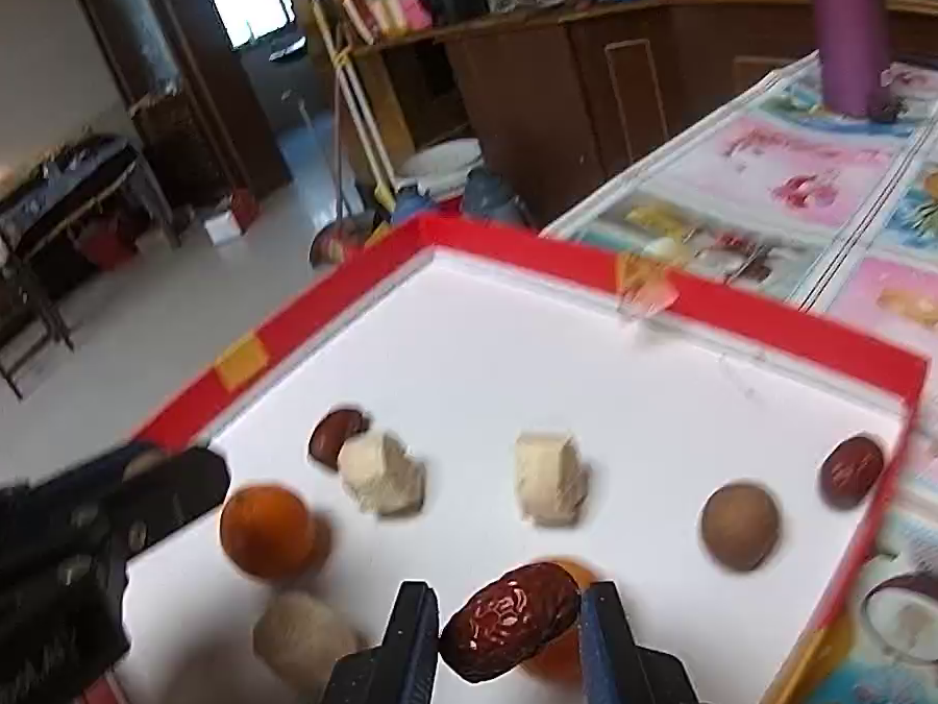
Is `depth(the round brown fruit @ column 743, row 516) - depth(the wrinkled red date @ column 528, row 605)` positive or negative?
positive
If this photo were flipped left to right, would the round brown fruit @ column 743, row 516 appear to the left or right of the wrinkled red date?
left
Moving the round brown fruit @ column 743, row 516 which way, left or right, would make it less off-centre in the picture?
left
